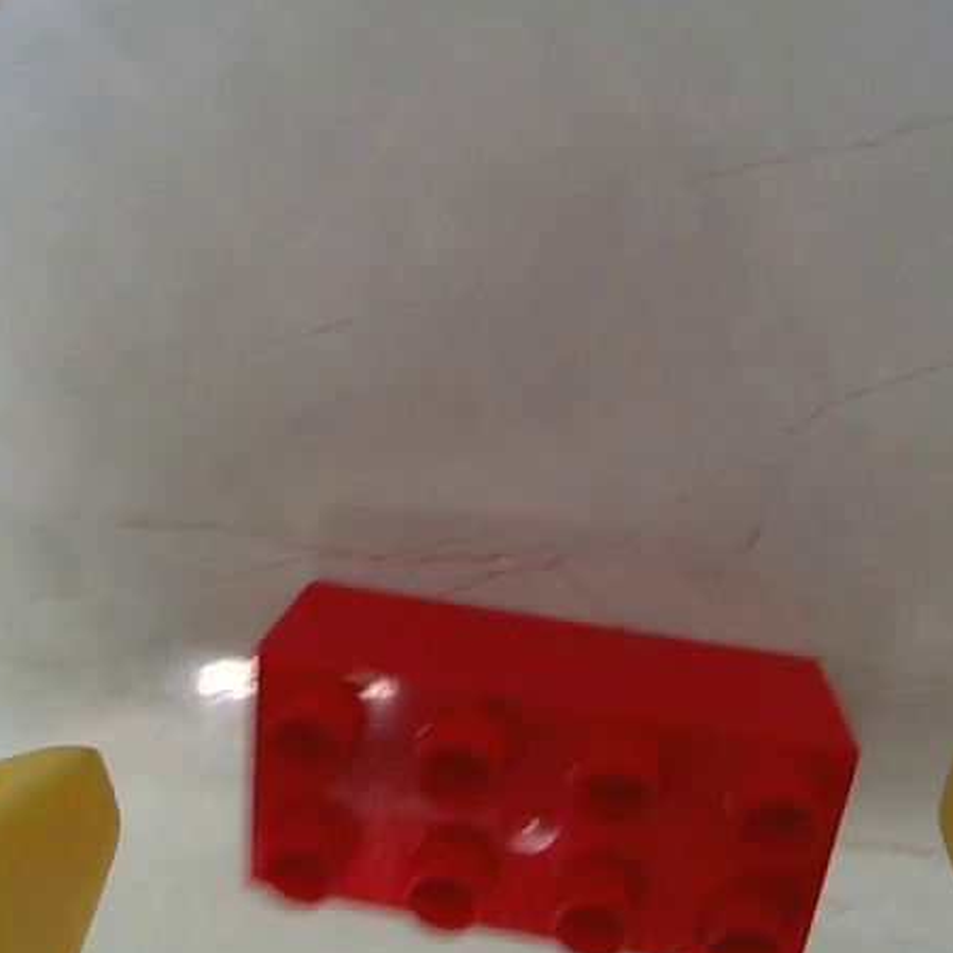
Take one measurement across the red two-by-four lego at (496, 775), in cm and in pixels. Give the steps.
Real size ≈ 6.2 cm
Edge pixels: (254, 737), (837, 830)
Apparent size = √((837 − 254)² + (830 − 737)²) = 590 px
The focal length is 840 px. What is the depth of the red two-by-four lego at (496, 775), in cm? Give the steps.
Depth = focal length × real size / apparent size = 840 × 6.2 / 590 = 8.8 cm
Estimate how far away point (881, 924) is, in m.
0.11
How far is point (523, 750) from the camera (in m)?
0.09
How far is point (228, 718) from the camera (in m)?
0.11
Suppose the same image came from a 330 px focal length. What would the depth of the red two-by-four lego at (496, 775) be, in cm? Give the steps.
Depth = focal length × real size / apparent size = 330 × 6.2 / 590 = 3.5 cm
